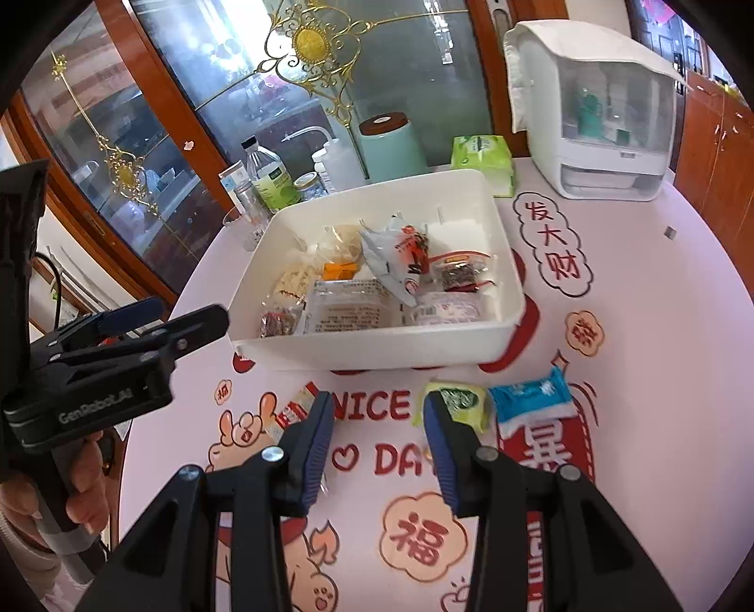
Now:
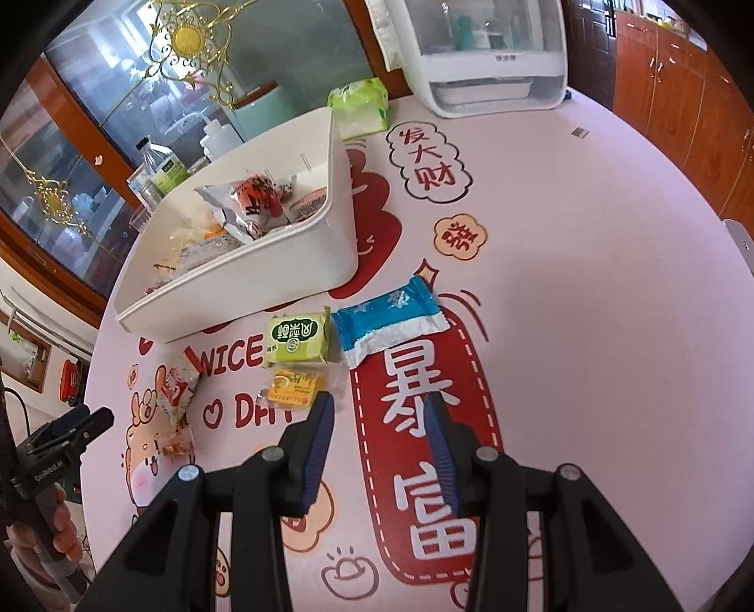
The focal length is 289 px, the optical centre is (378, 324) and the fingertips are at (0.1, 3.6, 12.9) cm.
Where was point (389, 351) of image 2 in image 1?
[529, 426]
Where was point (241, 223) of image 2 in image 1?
[401, 279]
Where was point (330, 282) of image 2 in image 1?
[485, 358]
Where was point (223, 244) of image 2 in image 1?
[373, 292]
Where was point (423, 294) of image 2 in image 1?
[561, 385]
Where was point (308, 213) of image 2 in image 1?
[461, 282]
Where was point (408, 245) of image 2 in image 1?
[546, 334]
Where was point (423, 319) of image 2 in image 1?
[561, 406]
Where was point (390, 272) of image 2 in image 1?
[532, 356]
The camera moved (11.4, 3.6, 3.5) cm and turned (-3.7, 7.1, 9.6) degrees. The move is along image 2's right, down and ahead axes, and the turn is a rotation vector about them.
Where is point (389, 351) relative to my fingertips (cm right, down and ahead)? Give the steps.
In image 1: (529, 426)
Lens distortion: too large to triangulate
Estimated depth ≈ 21.4 cm
Right of the camera = (x - centre x) · depth / focal length = (389 - 378) · 21.4 / 289 = 0.8 cm
Down from the camera = (y - centre y) · depth / focal length = (351 - 324) · 21.4 / 289 = 2.0 cm
From the fingertips = (right, down, depth) - fingertips = (0.8, 2.0, 21.4) - (0.1, 3.6, 12.9) = (0.7, -1.6, 8.5) cm
Between the fingers? no
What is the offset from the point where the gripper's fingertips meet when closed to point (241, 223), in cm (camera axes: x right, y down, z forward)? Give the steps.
In image 1: (401, 279)
Lens distortion: too large to triangulate
Estimated depth ≈ 24.9 cm
Right of the camera ≈ -13.4 cm
Down from the camera ≈ -9.9 cm
From the fingertips = (right, down, depth) - fingertips = (-13.4, -9.9, 24.9) - (0.1, 3.6, 12.9) = (-13.5, -13.5, 12.0) cm
Between the fingers? no
